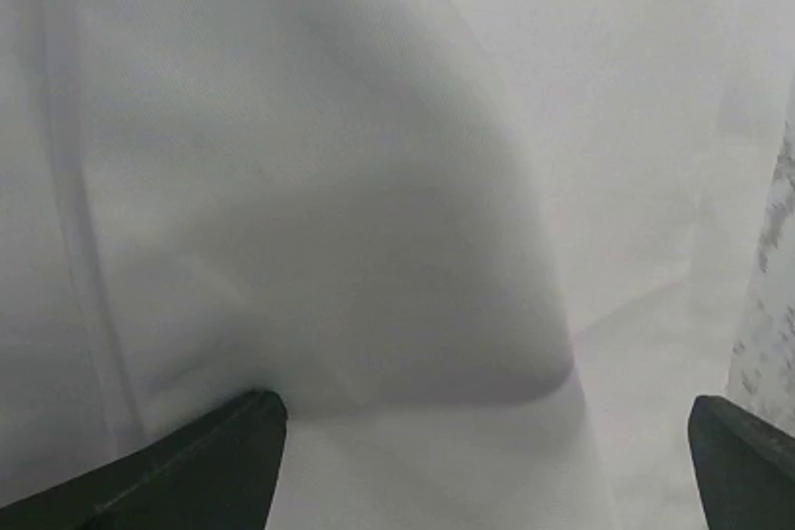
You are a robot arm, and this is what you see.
Q1. What's the depth of the white fabric located at x=207, y=151 in this frame? In inches, please.
A1. 5.1 inches.

Q2. Does the white fabric located at x=207, y=151 lie left or right of the jaws?
A2. Left.

